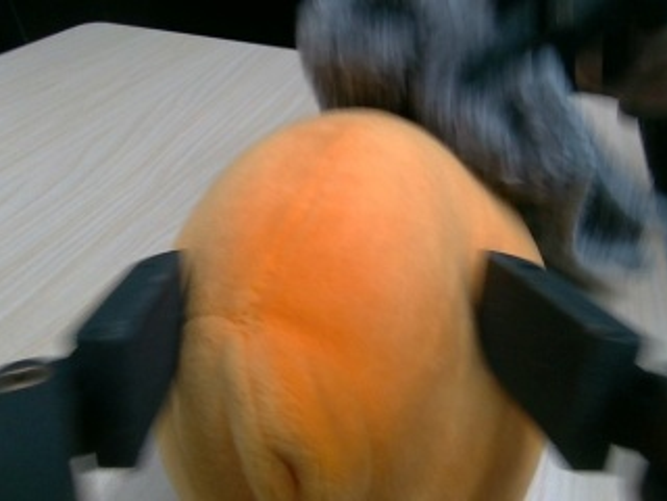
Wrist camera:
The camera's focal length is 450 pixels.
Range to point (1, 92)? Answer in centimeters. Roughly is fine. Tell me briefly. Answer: 38 centimeters or so.
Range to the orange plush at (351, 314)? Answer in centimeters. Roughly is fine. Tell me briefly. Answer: 8 centimeters or so.
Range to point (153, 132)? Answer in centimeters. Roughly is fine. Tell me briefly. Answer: 34 centimeters or so.
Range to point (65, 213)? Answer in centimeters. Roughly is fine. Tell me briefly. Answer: 26 centimeters or so.
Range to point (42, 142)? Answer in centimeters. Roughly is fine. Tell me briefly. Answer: 32 centimeters or so.
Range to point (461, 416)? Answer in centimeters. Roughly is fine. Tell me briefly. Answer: 9 centimeters or so.
